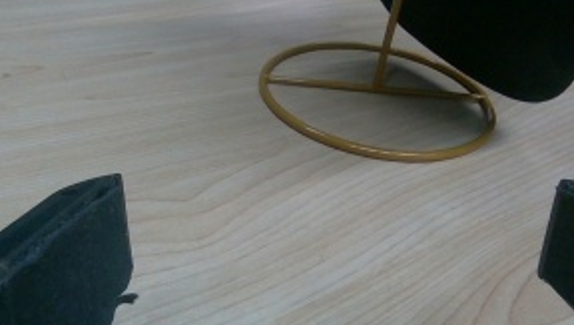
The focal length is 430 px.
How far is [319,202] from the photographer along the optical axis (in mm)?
204

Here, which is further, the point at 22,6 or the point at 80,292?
the point at 22,6

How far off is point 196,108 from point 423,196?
0.461 ft

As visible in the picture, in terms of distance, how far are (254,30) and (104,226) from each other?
31.6 cm

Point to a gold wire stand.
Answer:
(377, 98)

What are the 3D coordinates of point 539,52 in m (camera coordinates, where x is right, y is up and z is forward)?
(0.125, 0.054, 0.213)

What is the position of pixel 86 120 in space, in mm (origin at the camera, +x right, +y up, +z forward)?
(-111, 23, 241)

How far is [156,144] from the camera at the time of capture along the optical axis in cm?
22.9

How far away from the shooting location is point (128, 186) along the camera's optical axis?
201mm

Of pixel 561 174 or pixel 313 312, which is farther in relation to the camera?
pixel 561 174

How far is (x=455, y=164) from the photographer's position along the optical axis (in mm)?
239

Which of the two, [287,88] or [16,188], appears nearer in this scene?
[16,188]

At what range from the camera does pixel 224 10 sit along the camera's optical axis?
405 mm

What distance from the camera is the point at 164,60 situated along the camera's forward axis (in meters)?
0.309

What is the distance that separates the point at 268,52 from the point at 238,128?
0.111 meters

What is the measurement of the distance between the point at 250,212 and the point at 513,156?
16.2cm

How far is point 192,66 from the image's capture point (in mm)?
305

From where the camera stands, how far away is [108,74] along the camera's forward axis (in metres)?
0.285
